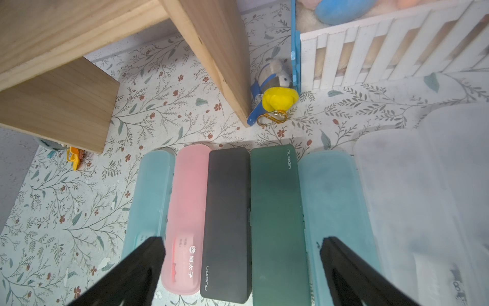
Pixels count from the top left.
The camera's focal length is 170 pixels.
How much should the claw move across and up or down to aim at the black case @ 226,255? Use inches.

Left 0.9 inches, down 5.5 inches

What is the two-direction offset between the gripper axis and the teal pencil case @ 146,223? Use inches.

Left 6.9 inches, down 6.3 inches

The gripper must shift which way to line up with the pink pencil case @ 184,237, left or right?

Left

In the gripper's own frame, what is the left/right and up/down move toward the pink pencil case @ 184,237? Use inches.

Left 3.8 inches, down 6.0 inches

